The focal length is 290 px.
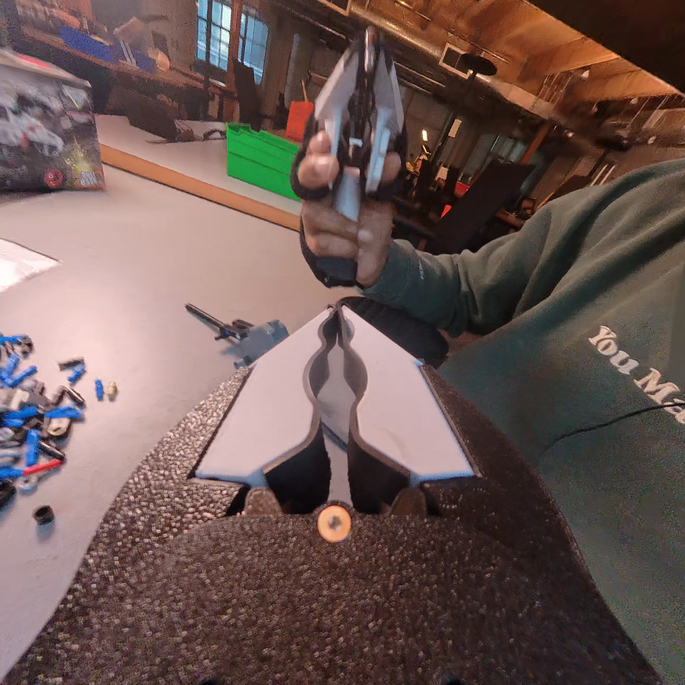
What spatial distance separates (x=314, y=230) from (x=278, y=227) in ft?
1.41

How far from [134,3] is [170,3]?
0.79m

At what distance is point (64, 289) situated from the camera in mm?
291

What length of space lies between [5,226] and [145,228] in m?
0.14

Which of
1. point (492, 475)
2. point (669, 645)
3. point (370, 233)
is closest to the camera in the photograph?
point (492, 475)

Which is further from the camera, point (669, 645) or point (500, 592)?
point (669, 645)

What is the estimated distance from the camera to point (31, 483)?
0.16 m

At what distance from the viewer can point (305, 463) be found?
0.07m

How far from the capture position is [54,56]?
2.06 meters

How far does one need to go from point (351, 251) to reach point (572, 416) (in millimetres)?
226

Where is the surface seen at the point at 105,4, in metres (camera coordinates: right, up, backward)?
(-2.320, 3.310, -2.817)

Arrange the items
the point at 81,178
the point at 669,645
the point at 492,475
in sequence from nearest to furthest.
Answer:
the point at 492,475 < the point at 669,645 < the point at 81,178

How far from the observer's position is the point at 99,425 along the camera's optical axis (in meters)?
0.20

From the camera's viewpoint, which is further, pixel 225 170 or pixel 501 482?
pixel 225 170

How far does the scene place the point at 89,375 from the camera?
230 mm

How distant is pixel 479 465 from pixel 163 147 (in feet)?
3.07

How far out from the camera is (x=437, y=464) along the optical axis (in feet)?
0.22

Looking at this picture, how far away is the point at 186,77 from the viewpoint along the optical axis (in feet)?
11.22

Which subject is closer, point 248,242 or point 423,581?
point 423,581

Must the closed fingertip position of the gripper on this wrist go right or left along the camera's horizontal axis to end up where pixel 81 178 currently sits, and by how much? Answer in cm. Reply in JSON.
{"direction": "left", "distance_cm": 41.1}

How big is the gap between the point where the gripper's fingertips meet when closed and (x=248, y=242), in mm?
443

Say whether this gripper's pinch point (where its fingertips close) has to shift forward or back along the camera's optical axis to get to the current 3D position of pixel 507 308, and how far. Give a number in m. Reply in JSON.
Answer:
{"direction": "forward", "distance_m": 0.221}

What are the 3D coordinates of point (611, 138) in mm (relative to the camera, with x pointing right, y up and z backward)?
(4546, 3454, -4860)

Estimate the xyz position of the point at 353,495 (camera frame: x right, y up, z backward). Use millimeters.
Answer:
(9, -119, -225)

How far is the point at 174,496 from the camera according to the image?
0.06 m

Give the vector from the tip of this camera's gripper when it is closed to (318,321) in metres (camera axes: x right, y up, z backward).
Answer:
(-0.010, -0.006, 0.030)

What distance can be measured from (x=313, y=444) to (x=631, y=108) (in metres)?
7.55
